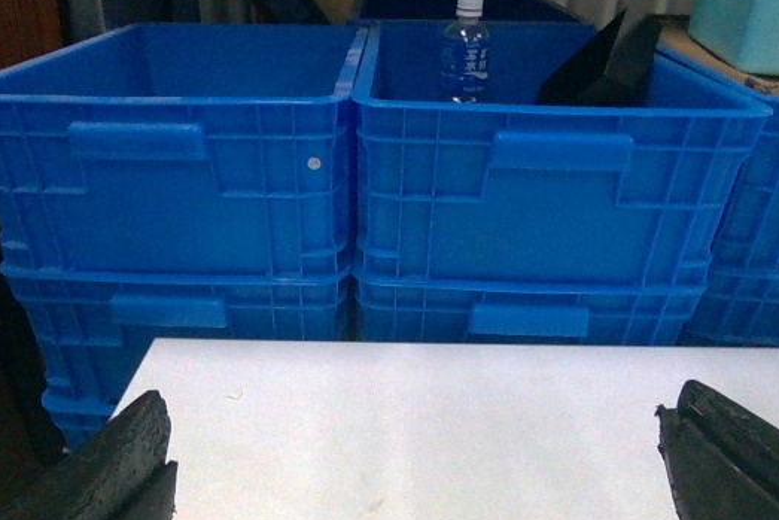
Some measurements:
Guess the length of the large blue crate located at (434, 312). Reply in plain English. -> The estimate for the length of the large blue crate located at (434, 312) is 0.293 m.
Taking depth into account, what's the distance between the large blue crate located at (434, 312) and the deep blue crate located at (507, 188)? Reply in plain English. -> From the large blue crate located at (434, 312) to the deep blue crate located at (507, 188) it is 0.130 m.
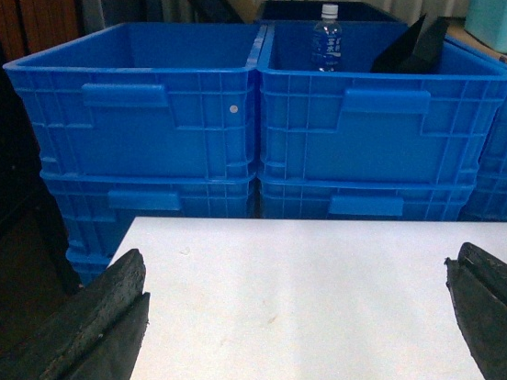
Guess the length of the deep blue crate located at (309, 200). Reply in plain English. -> The estimate for the length of the deep blue crate located at (309, 200) is 0.296 m.
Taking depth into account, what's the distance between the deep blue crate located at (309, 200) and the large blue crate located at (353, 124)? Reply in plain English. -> From the deep blue crate located at (309, 200) to the large blue crate located at (353, 124) it is 0.129 m.
